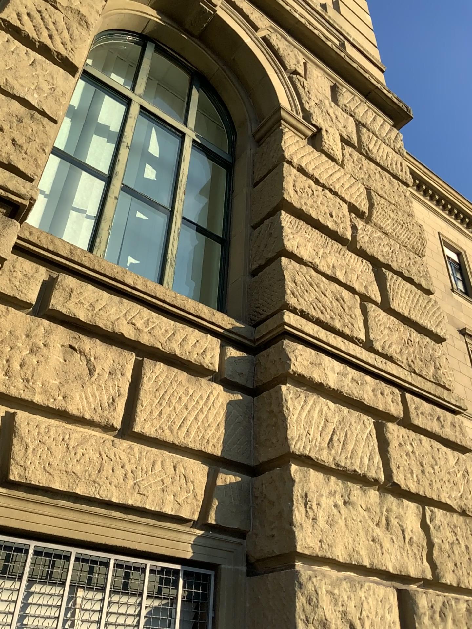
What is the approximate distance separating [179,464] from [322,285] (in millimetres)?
1745

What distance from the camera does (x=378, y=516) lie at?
3.02m

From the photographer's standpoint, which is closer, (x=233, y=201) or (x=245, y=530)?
(x=245, y=530)

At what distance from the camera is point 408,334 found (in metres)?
4.27

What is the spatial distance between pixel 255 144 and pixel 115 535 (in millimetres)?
3586

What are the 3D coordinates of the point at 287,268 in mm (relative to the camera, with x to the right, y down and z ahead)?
(375, -288, 3730)

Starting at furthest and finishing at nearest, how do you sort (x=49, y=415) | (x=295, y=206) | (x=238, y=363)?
1. (x=295, y=206)
2. (x=238, y=363)
3. (x=49, y=415)

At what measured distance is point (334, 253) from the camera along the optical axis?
4195mm

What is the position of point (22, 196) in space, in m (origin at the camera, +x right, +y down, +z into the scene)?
(-1.05, -0.55, 2.58)

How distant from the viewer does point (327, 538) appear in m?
2.71

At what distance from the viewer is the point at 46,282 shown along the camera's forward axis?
109 inches

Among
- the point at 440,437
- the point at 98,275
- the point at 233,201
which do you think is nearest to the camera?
the point at 98,275

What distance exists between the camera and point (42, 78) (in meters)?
3.00

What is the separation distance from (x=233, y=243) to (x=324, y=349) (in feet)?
4.33

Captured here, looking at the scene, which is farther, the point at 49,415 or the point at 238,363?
the point at 238,363

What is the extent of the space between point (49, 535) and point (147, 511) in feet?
1.54

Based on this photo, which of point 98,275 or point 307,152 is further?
point 307,152

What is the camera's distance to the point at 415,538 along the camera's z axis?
10.2 feet

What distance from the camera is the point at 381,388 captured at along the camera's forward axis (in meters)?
3.69

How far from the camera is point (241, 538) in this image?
2.86 meters

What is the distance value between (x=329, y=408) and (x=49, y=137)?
2.28 m

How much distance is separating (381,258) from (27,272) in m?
3.07

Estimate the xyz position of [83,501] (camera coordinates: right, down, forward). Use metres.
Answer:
(-0.70, 0.89, 2.41)
